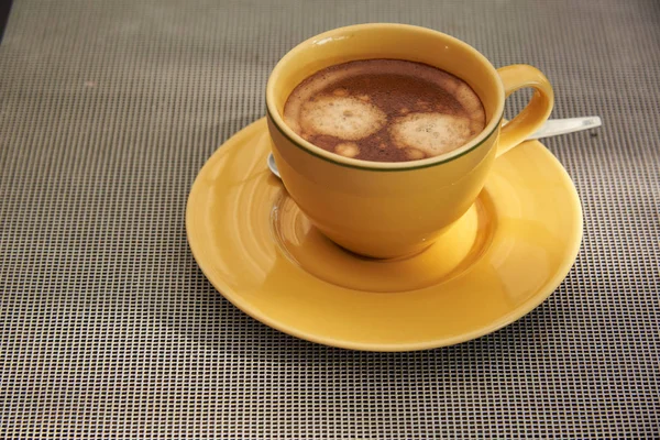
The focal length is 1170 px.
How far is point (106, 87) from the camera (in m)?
0.556
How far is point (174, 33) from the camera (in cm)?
58.9
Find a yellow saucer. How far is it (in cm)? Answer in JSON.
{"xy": [381, 290], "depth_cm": 43.3}
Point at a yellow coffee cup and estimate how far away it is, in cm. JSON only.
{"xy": [398, 186], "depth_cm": 39.8}
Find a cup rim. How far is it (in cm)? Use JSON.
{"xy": [376, 164], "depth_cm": 39.3}
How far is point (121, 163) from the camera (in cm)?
51.3
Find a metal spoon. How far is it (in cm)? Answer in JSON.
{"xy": [541, 133], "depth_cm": 49.4}
